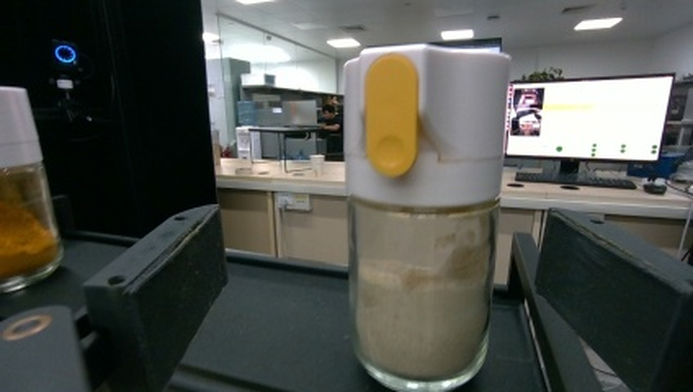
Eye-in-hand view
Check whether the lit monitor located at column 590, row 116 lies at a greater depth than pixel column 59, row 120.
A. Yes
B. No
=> A
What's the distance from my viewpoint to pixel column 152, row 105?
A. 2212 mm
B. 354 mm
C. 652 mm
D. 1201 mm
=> D
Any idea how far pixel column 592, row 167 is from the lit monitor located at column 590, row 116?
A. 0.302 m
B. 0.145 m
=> A
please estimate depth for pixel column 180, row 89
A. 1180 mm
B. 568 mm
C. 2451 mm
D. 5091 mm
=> A
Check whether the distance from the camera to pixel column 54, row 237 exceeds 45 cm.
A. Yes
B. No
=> B
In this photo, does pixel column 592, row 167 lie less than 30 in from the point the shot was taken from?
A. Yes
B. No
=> B
